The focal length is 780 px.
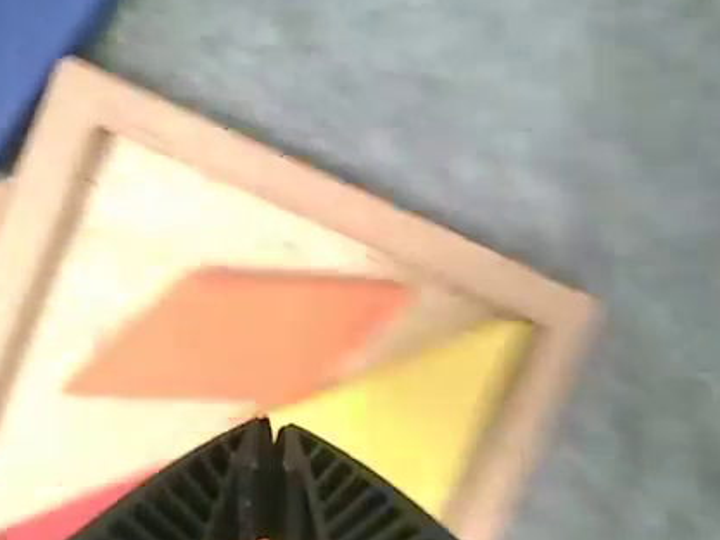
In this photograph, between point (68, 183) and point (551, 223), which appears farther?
point (551, 223)

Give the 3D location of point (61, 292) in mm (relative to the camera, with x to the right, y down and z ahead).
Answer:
(-63, 5, 162)

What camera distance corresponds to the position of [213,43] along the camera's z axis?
168 millimetres

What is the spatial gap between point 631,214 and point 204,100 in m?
0.10

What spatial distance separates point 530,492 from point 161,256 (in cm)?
10.1

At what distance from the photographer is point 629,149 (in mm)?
181

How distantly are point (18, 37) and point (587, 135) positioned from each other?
0.400ft

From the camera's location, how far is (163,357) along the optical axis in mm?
165

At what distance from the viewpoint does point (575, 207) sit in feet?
0.59

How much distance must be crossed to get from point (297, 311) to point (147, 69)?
0.06m

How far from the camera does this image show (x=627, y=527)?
186 mm

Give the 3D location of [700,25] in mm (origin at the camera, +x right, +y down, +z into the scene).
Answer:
(76, -54, 182)

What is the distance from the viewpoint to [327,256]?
0.558 ft

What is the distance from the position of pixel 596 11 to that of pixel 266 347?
0.340ft

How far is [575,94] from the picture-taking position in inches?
7.05

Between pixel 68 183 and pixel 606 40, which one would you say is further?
pixel 606 40

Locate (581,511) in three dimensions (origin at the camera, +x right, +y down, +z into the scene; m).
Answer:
(0.052, 0.057, 0.184)

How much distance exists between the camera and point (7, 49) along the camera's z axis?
0.507ft

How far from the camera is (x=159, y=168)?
0.534 feet

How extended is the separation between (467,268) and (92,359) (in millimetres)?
83
